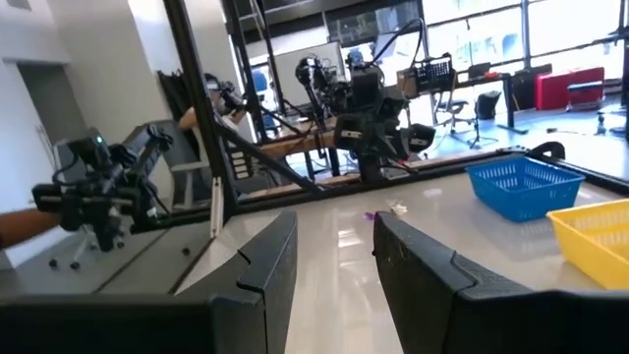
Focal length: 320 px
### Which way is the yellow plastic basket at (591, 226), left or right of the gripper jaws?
Right.

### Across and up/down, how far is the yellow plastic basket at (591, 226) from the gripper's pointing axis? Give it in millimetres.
323 millimetres to the right, 134 millimetres down.

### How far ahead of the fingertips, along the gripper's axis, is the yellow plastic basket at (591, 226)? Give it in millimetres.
240 millimetres.

